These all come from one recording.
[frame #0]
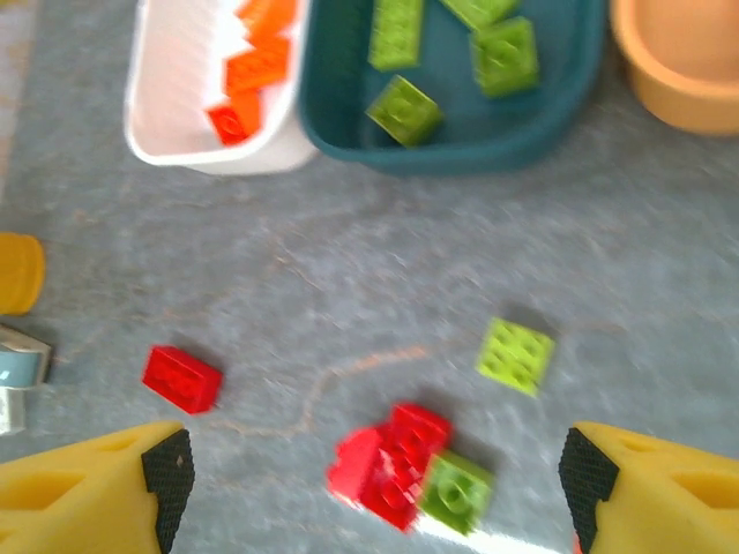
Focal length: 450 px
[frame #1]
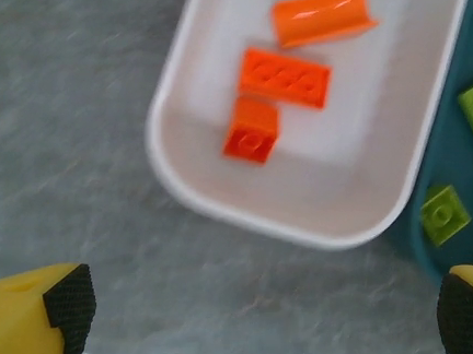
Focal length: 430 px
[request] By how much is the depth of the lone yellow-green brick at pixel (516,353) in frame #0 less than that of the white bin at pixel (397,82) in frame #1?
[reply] 65 mm
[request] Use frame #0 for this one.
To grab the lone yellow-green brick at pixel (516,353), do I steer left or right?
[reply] right
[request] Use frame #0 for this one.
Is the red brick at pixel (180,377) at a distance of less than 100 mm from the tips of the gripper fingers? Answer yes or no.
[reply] no
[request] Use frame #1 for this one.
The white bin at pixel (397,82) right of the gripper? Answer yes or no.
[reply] yes
